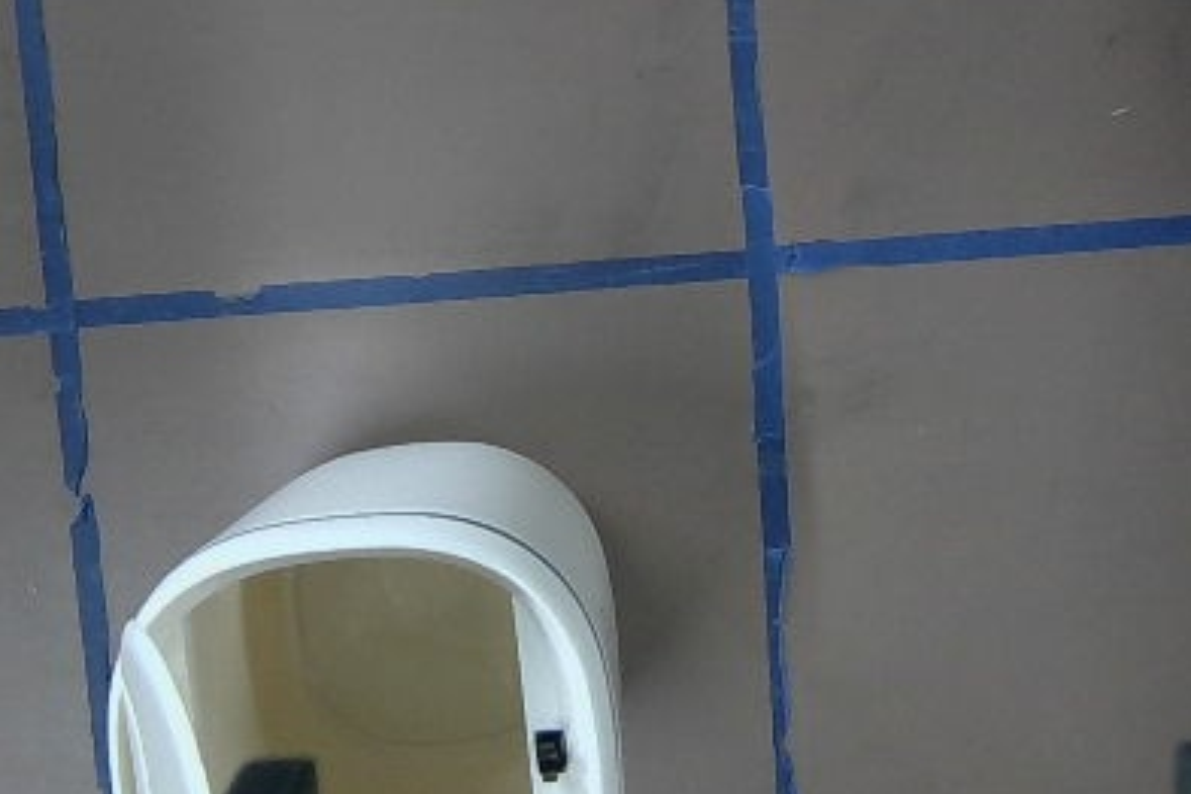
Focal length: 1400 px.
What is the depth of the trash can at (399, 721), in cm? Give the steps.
Physical size ≈ 13.0 cm
Endpoints: (113, 721), (619, 721)
Size in the image = 619 - 113 = 506 px
Distance from the camera = focal length * physical size / size in the image = 1400 * 13.0 / 506 = 36.0 cm
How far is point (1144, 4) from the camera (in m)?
0.469
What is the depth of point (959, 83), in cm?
47.3
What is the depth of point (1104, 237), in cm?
47.8
